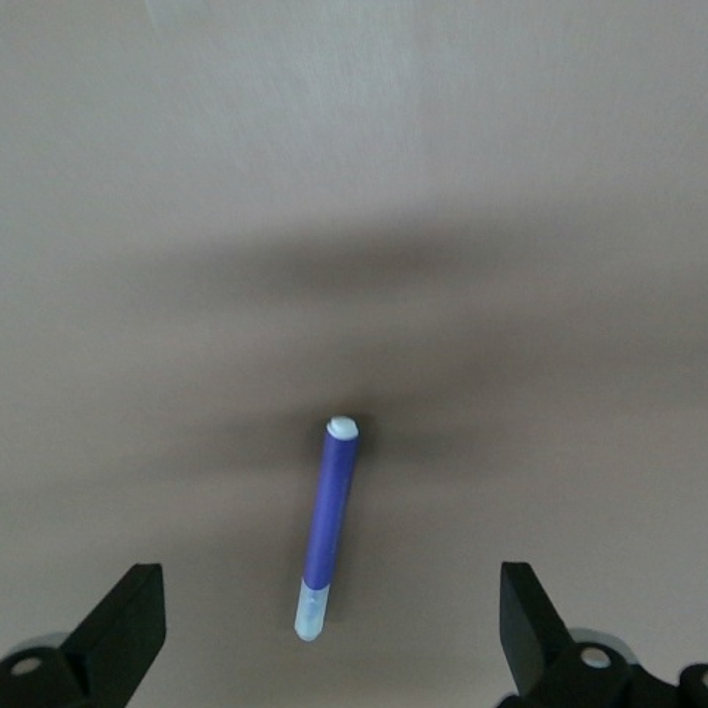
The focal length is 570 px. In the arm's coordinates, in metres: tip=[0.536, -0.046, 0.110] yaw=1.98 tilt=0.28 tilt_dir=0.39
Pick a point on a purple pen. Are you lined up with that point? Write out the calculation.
Purple pen: pixel (339, 450)
Going straight down, the gripper lands at: (347, 406)
Offset right in the image ≈ -0.004 m
Offset up in the image ≈ -0.019 m
Image right, in the arm's axes = (cos(yaw), sin(yaw)) = (cos(1.98), sin(1.98)) = (-0.398, 0.917)
Image up, in the arm's axes = (-sin(yaw), cos(yaw)) = (-0.917, -0.398)
Move = offset right × image right + offset up × image up = -0.004 × (-0.398, 0.917) + (-0.019) × (-0.917, -0.398) = (0.019, 0.004) m
Goal = tip + move = (0.536, -0.046) + (0.019, 0.004) = (0.555, -0.042) m
Distance to move = √(0.019² + 0.004²) = 0.019 m
Lined up (within 0.02 m)? 0.019 < 0.02, so yes
